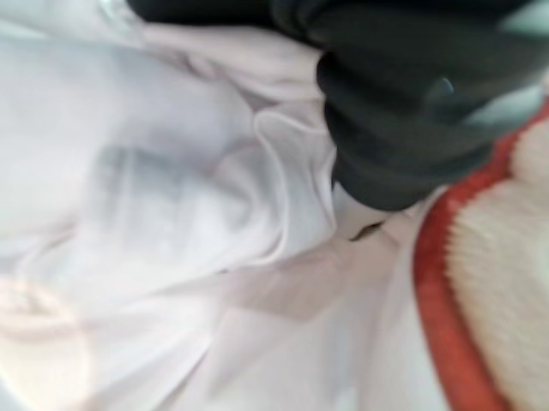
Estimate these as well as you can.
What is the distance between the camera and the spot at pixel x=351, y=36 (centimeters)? 8.3 cm
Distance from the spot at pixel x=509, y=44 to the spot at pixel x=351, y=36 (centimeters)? 5.3 cm
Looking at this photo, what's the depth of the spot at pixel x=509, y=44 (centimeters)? 8.8 cm
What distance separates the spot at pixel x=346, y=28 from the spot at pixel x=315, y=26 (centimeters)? 1.0 cm
